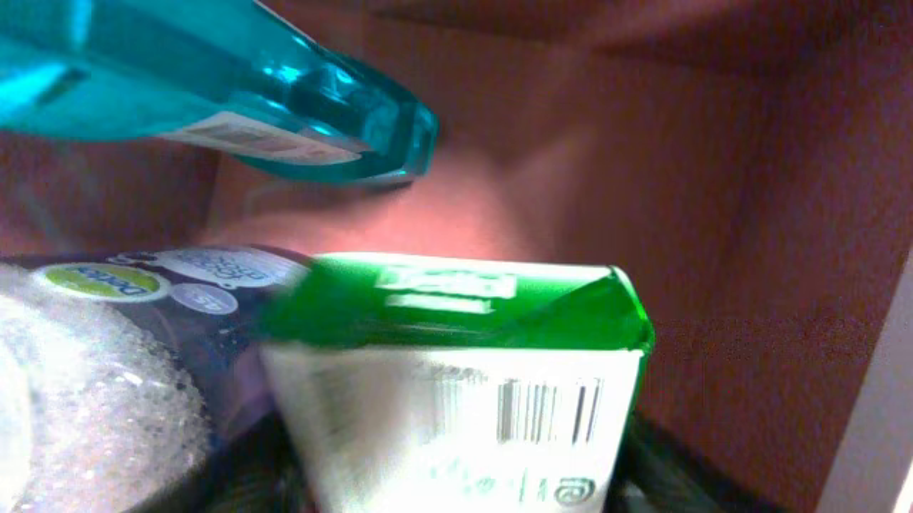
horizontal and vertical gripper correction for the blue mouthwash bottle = 3.8 centimetres left, 6.7 centimetres up
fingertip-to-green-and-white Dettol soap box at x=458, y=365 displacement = 0.1 centimetres right, 2.9 centimetres up, 1.8 centimetres back
